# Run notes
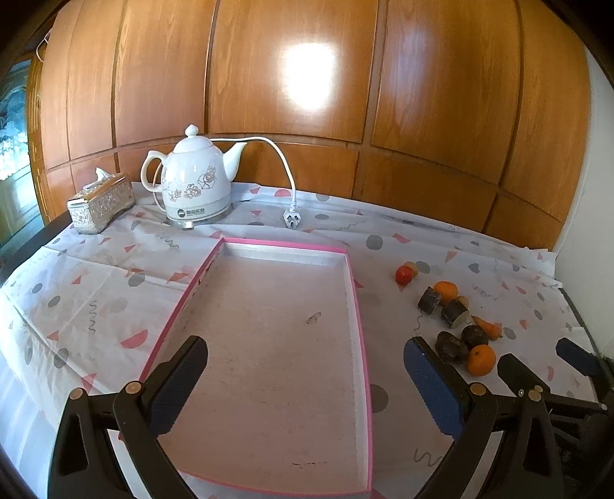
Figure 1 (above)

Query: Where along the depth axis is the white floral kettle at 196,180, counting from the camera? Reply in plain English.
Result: The white floral kettle at 196,180 has a depth from the camera of 37.2cm.
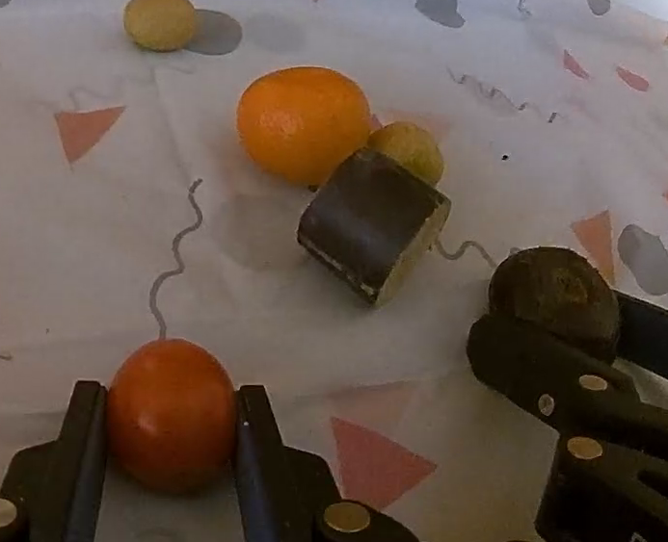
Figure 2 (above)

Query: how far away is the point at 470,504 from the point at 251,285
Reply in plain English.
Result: The 3D distance between the point at 251,285 and the point at 470,504 comes to 7.7cm.
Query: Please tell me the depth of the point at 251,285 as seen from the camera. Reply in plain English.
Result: The distance from the camera to the point at 251,285 is 15.0cm.
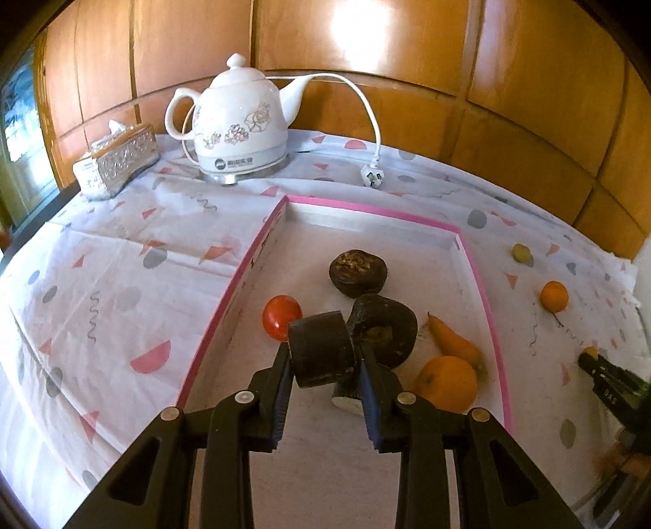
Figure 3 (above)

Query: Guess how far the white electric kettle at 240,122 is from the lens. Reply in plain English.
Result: The distance between the lens and the white electric kettle at 240,122 is 26.2cm.
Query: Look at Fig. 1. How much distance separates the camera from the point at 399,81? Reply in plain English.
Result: The point at 399,81 lies at roughly 35.3cm from the camera.
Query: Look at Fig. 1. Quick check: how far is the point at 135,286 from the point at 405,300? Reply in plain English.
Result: In the real scene, the point at 135,286 and the point at 405,300 are separated by 38.4cm, point to point.
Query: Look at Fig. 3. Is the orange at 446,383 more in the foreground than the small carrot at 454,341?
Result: yes
